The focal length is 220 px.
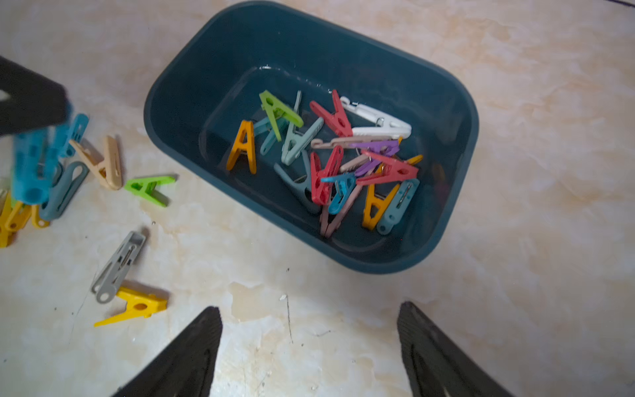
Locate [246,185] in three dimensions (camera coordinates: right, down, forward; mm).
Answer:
(-64, -8, 224)

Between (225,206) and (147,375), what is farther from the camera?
(225,206)

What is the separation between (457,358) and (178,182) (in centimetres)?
25.1

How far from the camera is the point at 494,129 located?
0.237 metres

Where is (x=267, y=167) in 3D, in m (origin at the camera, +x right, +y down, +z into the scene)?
(-0.044, -0.025, 0.230)

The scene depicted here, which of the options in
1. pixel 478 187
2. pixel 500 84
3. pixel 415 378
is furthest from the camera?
pixel 500 84

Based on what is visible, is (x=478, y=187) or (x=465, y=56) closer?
(x=478, y=187)

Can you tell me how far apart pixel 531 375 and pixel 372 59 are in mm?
271

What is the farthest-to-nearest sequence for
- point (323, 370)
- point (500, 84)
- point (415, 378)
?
point (500, 84)
point (323, 370)
point (415, 378)

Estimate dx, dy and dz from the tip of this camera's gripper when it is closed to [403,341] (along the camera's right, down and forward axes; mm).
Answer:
(39, 9, 1)

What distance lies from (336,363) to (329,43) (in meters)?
0.261

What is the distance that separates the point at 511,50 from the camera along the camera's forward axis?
0.269 meters

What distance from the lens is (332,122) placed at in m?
0.230

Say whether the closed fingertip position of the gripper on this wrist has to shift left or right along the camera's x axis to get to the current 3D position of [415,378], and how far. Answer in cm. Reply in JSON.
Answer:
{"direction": "right", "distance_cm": 3.9}

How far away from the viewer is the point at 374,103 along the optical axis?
23.4 centimetres

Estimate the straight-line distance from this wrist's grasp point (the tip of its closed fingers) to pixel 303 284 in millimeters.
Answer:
106

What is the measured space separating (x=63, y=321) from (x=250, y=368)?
6.77 inches

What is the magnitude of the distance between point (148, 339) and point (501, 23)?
19.92 inches

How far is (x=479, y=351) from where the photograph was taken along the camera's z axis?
0.582 ft

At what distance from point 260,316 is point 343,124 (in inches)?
7.39

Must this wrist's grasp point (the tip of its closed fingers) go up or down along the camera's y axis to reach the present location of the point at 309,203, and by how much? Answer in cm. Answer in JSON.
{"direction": "up", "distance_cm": 4.2}

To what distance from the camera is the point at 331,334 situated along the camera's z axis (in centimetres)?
18.5

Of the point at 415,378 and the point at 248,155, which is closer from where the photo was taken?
the point at 415,378

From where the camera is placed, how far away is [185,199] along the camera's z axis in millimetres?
226

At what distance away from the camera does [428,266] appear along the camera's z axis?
0.198 meters

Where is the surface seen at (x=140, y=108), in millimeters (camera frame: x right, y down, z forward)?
(-201, -93, 262)

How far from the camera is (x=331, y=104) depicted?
0.248m
